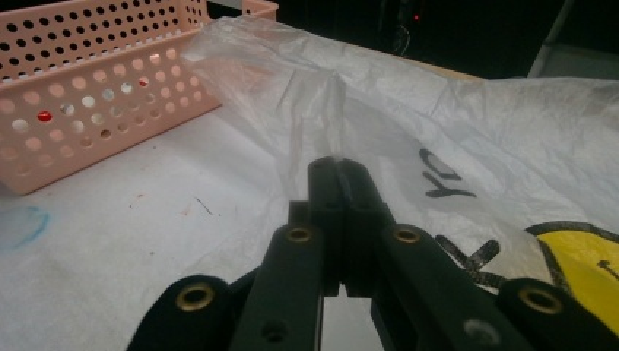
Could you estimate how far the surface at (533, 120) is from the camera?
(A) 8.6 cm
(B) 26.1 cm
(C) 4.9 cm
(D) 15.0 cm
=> B
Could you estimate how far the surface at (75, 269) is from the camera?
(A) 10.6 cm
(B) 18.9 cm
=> B
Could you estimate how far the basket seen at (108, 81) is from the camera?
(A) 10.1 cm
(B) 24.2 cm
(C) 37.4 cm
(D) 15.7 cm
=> B
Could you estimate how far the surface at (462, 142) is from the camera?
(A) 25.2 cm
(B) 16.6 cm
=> A
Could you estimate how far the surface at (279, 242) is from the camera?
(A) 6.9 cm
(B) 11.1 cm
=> A
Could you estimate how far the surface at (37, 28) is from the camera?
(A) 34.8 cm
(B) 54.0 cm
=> A
